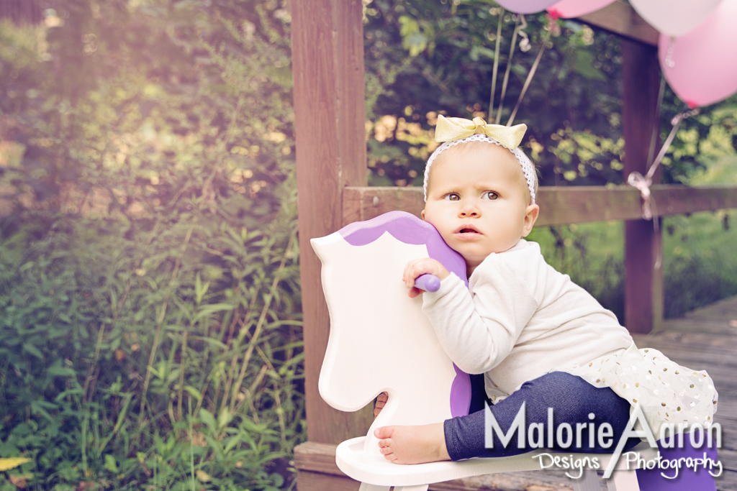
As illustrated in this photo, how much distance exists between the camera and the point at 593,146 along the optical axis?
145 inches

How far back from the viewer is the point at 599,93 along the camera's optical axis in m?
3.13

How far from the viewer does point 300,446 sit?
160 cm

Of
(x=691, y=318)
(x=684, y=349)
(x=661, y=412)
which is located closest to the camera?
(x=661, y=412)

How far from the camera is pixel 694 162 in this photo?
133 inches

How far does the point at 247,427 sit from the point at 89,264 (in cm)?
87

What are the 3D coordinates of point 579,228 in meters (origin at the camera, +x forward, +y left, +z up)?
(3.94, -1.39, 0.11)

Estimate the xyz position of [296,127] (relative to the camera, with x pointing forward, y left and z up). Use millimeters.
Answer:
(1531, 185, 304)

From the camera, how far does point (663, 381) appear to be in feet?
3.49

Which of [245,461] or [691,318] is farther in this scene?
[691,318]

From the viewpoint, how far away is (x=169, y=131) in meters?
2.67

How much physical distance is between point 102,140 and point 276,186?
0.80m

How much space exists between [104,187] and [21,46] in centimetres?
186

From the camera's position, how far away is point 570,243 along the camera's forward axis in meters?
3.83

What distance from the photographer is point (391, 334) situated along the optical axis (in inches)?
40.9

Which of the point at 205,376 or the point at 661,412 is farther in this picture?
the point at 205,376

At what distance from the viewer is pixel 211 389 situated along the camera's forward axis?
2.06m

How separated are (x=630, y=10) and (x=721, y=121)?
1.24 meters

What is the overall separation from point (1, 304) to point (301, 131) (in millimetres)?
1234

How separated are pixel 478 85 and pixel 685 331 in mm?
1868

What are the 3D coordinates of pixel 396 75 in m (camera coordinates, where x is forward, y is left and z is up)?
(2.31, -0.11, 0.66)

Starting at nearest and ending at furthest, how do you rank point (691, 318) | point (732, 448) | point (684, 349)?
point (732, 448)
point (684, 349)
point (691, 318)

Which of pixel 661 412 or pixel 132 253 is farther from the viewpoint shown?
pixel 132 253
